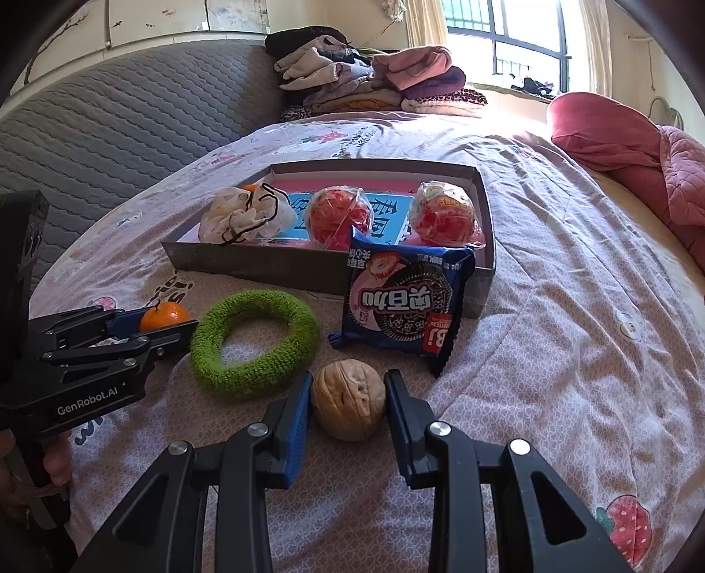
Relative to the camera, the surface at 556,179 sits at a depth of thirteen inches.
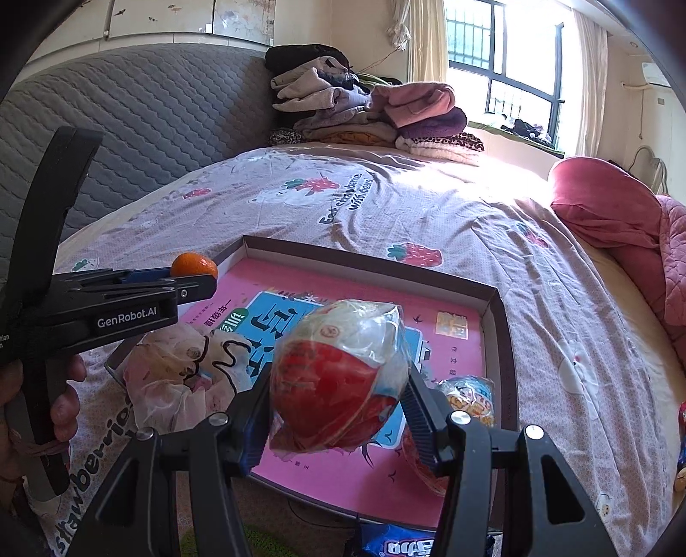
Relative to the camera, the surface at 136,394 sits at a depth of five inches.
